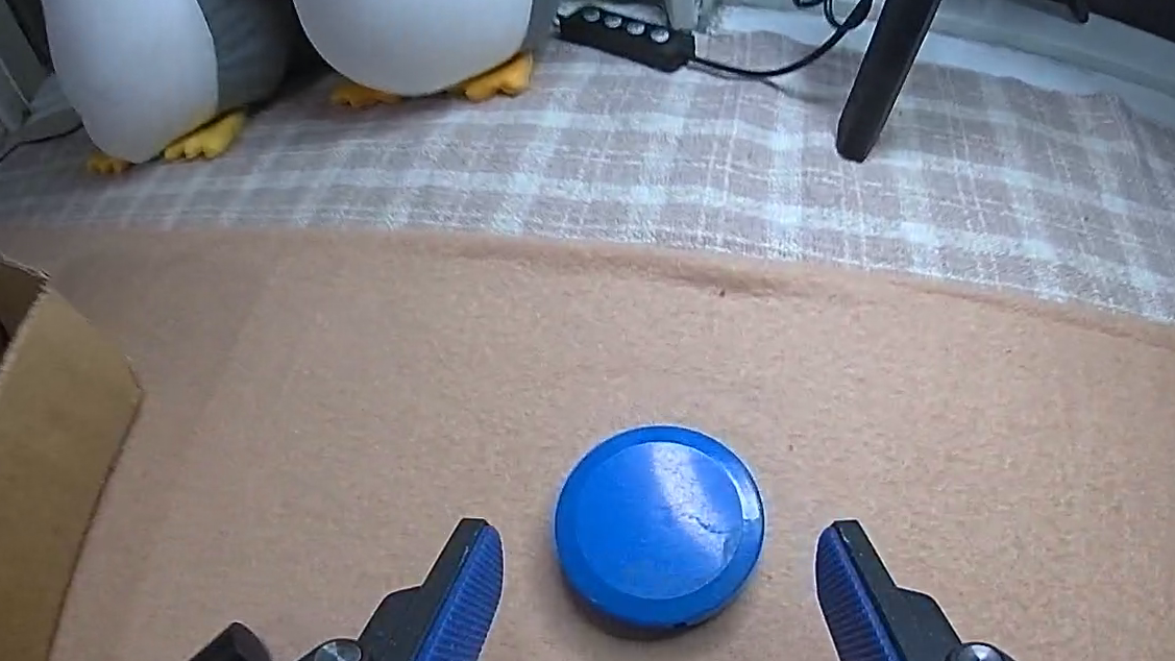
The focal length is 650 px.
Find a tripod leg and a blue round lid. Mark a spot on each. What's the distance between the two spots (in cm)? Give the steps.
Tripod leg: pixel (903, 26), depth ≈ 19.1 cm
Blue round lid: pixel (659, 529), depth ≈ 14.4 cm
Offset in the image plane ≈ 17.7 cm
Depth offset = 19.1 - 14.4 = 4.7 cm
Straight-line distance = √(offset in the image plane² + depth offset²) = √(17.7² + 4.7²) = 18.3 cm
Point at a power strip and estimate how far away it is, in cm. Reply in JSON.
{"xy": [623, 32], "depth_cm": 26.6}
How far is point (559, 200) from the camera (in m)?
0.224
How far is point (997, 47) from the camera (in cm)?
26.8
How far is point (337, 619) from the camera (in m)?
0.147
